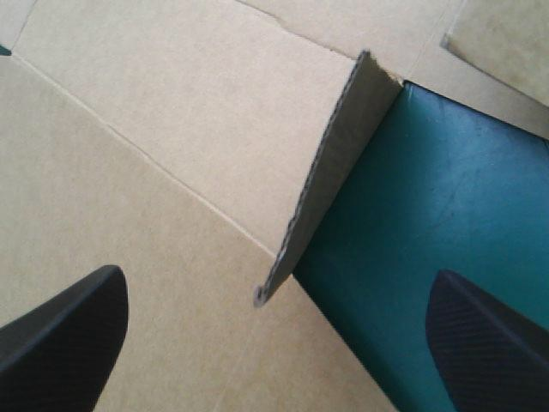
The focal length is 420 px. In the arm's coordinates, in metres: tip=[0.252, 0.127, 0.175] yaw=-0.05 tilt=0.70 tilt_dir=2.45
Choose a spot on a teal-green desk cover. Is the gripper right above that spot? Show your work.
Teal-green desk cover: pixel (444, 190)
Where the gripper would land: (380, 263)
Offset right in the image ≈ 0.026 m
Offset up in the image ≈ 0.033 m
Image right, in the arm's axes = (cos(yaw), sin(yaw)) = (cos(-0.05), sin(-0.05)) = (0.999, -0.050)
Image up, in the arm's axes = (-sin(yaw), cos(yaw)) = (0.050, 0.999)
Move = offset right × image right + offset up × image up = 0.026 × (0.999, -0.050) + 0.033 × (0.050, 0.999) = (0.028, 0.032) m
Target = tip + move = (0.252, 0.127) + (0.028, 0.032) = (0.280, 0.159) m
Length of the move = √(0.028² + 0.032²) = 0.043 m
Lined up (within 0.02 m)? 0.043 ≥ 0.02, so no
